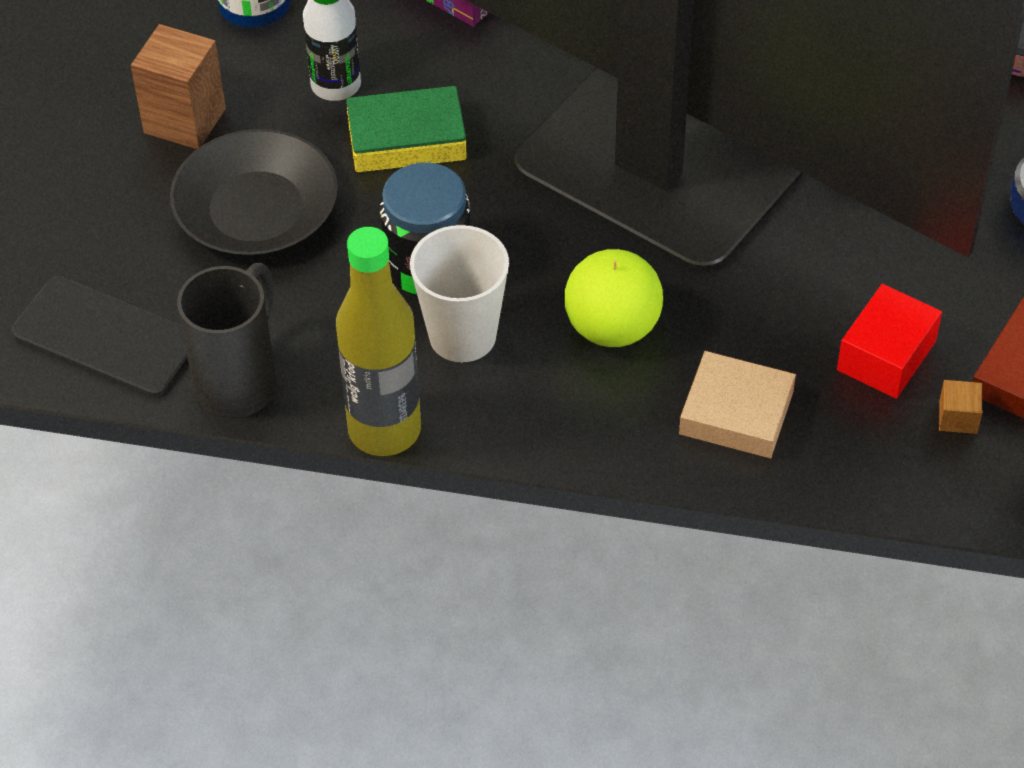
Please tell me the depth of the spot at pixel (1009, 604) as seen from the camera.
9.5 feet
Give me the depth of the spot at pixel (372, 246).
5.8 feet
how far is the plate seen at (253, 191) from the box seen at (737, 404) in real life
1.6 feet
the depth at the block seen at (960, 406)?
6.3 feet
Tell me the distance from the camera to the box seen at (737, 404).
6.4 feet
